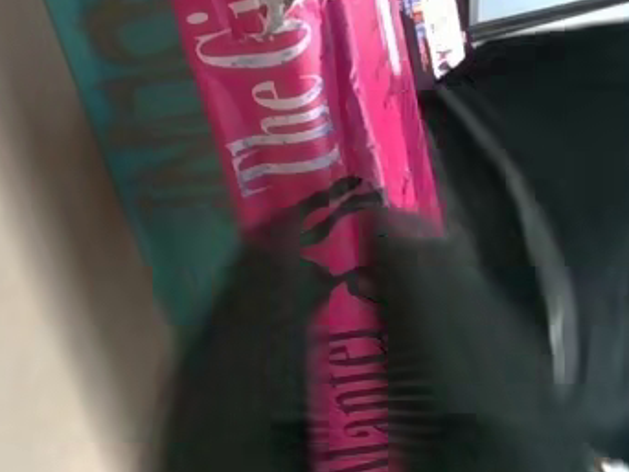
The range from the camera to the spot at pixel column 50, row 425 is 14.0 centimeters.
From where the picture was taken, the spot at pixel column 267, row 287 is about 8.5 centimeters away.
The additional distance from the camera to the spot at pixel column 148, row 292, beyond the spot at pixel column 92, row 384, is 3.1 centimeters.
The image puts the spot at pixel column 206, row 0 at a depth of 10.0 centimeters.
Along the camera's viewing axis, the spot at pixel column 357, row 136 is 10.4 centimeters out.
